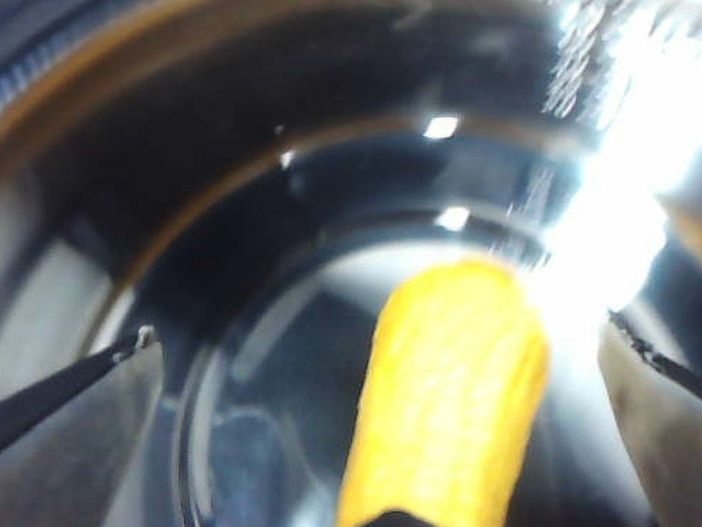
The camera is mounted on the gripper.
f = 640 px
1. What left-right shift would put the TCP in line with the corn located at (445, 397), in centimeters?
right by 1.2
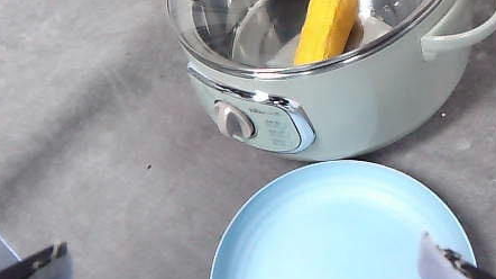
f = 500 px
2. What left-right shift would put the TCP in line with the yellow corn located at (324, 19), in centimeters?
right by 6.4
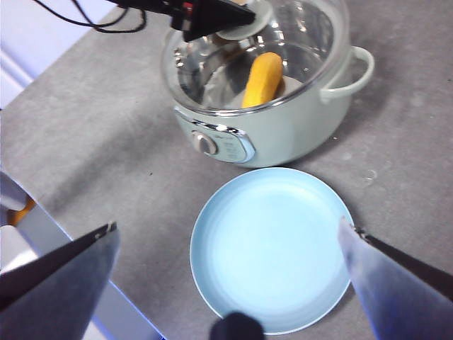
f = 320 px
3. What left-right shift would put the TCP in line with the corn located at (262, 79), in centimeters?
right by 4.2
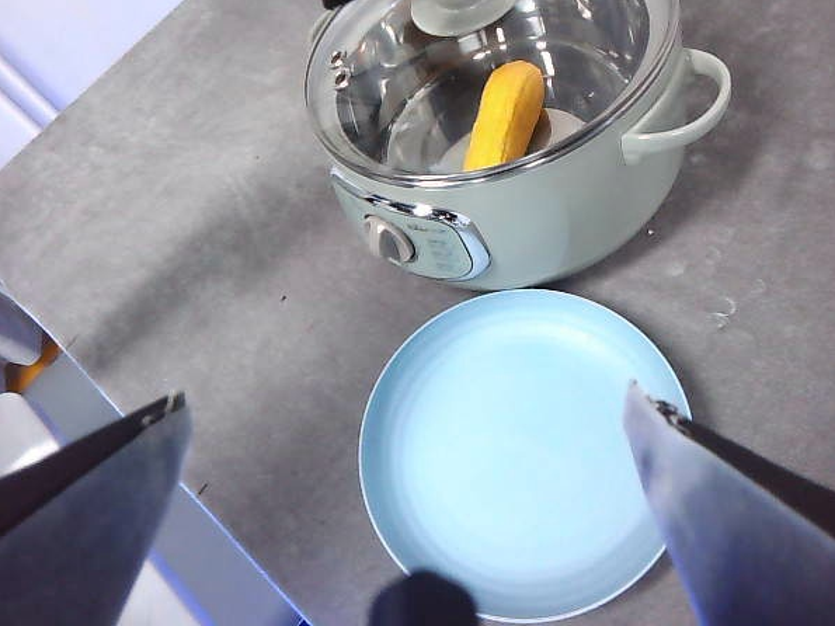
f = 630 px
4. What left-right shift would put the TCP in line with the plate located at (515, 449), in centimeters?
right by 6.3
